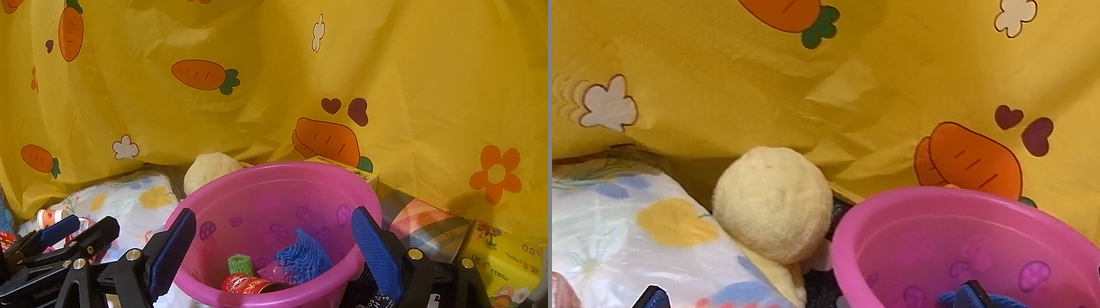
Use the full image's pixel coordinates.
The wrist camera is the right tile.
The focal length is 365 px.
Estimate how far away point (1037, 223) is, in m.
0.305
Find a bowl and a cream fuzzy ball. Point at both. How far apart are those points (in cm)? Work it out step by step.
Bowl: pixel (937, 222), depth ≈ 34.2 cm
Cream fuzzy ball: pixel (772, 204), depth ≈ 38.3 cm
Difference in the image plane ≈ 16.5 cm
Depth difference = 38.3 - 34.2 = 4.1 cm
Distance = √(difference in the image plane² + depth difference²) = √(16.5² + 4.1²) = 17.0 cm
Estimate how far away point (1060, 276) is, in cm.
27.8
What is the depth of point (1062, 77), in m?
0.328
